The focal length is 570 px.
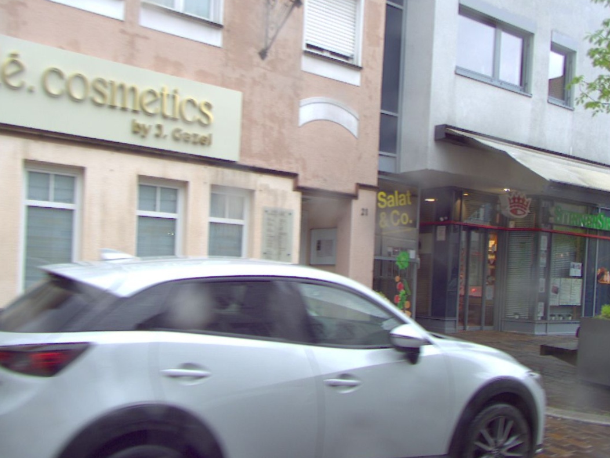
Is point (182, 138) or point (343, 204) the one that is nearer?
point (182, 138)

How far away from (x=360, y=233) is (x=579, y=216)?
6.43 meters

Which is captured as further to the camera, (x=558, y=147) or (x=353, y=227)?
(x=558, y=147)

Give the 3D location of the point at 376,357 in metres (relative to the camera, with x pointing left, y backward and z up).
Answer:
(-0.42, -3.43, -0.74)

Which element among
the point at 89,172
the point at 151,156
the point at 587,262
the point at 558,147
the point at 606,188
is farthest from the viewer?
the point at 587,262

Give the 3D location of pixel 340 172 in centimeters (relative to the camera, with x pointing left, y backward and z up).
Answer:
(-58, -999, 92)

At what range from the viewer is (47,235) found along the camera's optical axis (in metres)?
7.16

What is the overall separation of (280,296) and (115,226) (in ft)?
16.3

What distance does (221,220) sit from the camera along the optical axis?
878 centimetres

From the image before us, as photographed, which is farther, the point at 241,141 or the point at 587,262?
the point at 587,262

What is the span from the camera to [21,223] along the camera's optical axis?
273 inches

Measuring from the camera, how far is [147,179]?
8.03m

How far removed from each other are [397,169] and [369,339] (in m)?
8.16

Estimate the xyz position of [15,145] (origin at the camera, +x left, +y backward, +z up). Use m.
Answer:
(3.55, -6.79, 0.98)

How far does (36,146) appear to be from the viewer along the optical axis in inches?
274

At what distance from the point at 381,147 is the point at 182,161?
13.4 ft

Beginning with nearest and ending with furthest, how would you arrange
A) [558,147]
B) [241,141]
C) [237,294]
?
[237,294], [241,141], [558,147]

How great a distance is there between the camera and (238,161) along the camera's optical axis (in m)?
8.72

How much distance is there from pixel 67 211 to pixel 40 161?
70 cm

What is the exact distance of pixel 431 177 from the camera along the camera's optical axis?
12226 millimetres

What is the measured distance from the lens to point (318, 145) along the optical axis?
9681mm

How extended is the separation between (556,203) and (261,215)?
7545 millimetres

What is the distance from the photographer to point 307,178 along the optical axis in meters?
9.51
